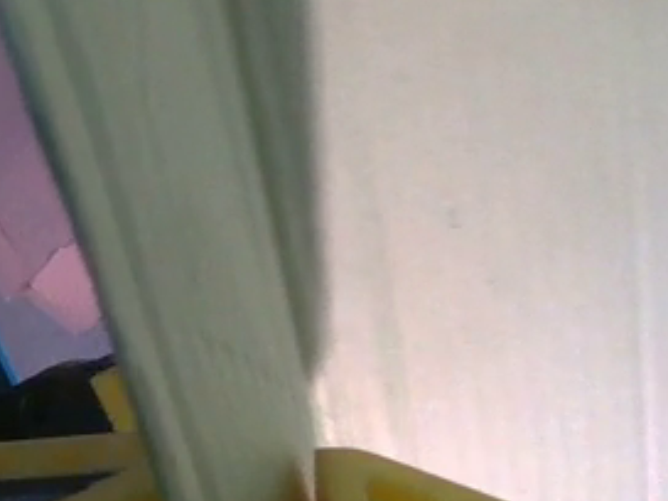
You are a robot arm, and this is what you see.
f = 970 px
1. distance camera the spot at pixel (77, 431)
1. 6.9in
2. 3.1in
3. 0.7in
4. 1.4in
1
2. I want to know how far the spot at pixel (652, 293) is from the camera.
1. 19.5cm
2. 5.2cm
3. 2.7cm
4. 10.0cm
1
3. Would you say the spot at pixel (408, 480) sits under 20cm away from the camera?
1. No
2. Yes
2
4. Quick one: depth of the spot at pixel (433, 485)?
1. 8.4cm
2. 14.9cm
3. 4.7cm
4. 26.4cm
1
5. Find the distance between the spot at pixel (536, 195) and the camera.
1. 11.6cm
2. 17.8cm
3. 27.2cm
2
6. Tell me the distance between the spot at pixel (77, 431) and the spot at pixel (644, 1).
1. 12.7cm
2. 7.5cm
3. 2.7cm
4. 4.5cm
1
